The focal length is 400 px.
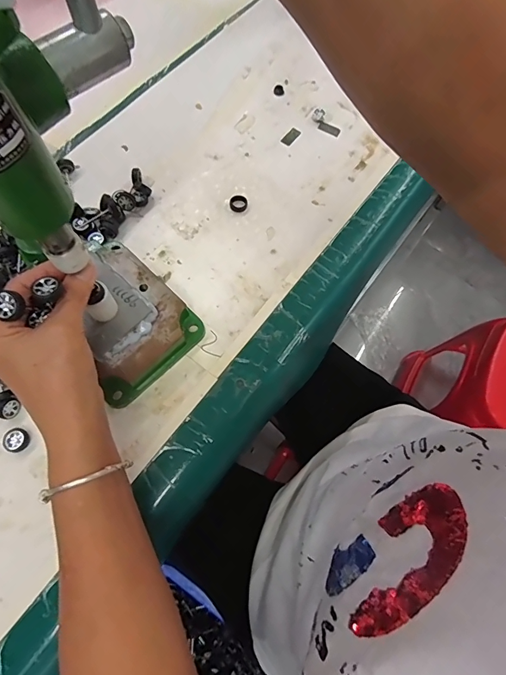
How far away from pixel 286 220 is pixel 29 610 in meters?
0.43

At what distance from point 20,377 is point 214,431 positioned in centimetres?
17.5

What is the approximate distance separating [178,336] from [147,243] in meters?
0.13

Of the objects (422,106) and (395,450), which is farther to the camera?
(395,450)

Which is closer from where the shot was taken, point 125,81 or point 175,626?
point 175,626

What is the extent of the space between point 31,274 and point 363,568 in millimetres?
293

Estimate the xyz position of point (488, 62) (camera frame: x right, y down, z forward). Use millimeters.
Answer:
(96, -112, 164)

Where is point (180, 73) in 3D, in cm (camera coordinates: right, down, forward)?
(-9.6, -34.7, 52.3)

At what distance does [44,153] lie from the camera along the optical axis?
0.687 ft

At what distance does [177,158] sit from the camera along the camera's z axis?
0.47 metres

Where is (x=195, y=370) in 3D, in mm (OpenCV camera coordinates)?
(-56, 31, 383)

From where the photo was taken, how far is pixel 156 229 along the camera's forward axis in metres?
0.44

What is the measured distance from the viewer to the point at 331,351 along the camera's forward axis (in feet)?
2.04

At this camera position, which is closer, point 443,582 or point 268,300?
point 443,582

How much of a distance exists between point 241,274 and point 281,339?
85 millimetres

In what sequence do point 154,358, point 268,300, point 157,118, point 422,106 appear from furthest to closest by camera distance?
point 157,118, point 268,300, point 154,358, point 422,106

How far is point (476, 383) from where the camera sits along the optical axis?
767mm

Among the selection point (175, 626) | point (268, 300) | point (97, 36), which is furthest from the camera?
point (268, 300)

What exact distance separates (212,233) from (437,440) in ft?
0.99

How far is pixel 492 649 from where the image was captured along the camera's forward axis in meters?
0.17

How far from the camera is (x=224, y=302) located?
41.3 cm

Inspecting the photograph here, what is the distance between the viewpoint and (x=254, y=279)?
16.66 inches

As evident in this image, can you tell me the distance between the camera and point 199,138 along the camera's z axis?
19.16 inches
